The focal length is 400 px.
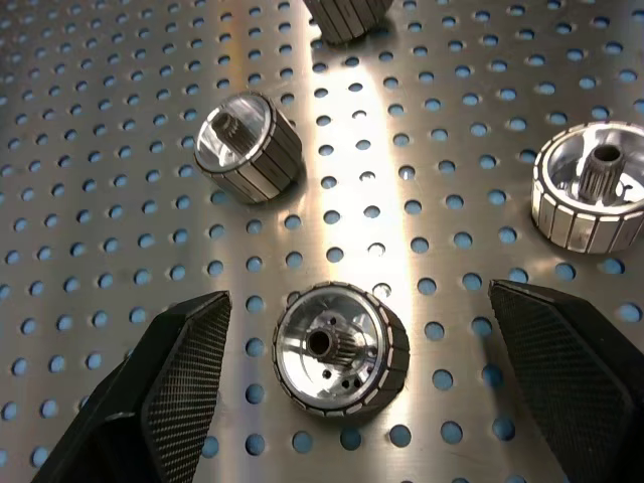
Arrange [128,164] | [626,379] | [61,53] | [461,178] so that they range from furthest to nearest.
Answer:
[61,53] > [128,164] > [461,178] > [626,379]

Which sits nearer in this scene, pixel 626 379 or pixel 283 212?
pixel 626 379

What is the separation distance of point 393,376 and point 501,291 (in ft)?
0.13

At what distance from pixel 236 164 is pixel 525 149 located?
4.44 inches

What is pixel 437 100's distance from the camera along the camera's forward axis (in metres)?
0.18

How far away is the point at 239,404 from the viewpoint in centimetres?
14.0

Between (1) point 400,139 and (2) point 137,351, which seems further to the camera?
(1) point 400,139

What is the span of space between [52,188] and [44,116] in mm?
58

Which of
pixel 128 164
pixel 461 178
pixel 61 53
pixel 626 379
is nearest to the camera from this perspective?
pixel 626 379

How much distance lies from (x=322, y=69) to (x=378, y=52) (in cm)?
2.9

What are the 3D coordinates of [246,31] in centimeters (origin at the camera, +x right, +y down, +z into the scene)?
(-4.2, -11.7, 21.7)

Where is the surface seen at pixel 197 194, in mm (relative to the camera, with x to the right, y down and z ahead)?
(-58, -23, 185)

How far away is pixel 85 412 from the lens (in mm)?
62

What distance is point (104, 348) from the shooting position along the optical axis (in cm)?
16.4

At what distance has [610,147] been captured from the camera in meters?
0.12

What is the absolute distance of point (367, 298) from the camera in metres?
0.12

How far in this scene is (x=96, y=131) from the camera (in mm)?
216

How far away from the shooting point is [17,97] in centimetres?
23.9

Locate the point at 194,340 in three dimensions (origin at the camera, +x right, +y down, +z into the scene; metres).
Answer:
(-0.025, 0.019, 0.079)

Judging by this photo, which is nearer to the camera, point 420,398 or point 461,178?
point 420,398

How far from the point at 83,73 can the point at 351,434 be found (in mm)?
249

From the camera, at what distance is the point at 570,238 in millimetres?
128

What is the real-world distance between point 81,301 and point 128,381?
0.13m
